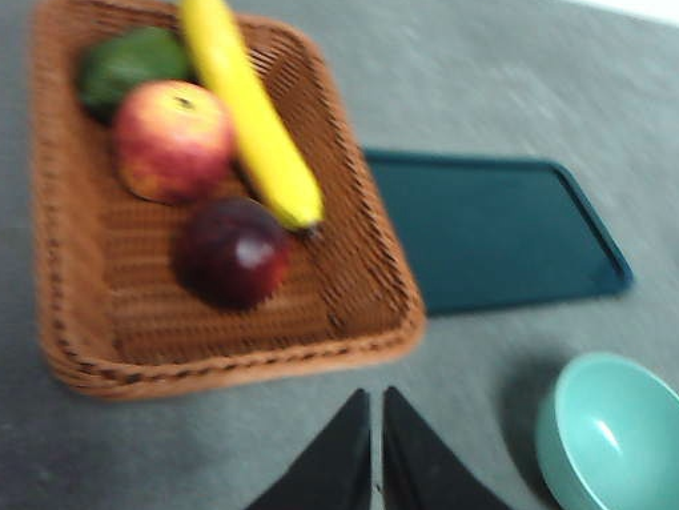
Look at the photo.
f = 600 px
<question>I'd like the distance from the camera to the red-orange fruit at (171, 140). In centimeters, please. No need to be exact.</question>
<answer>Around 35cm</answer>
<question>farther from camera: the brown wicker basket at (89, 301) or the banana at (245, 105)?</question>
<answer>The banana</answer>
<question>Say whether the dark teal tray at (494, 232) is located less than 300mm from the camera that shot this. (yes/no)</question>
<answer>No</answer>
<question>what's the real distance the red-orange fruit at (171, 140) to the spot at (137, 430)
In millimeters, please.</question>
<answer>Around 159mm</answer>
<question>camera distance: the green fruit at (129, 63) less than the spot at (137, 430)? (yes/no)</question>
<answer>No</answer>
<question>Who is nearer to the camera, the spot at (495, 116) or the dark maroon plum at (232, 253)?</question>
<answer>The dark maroon plum at (232, 253)</answer>
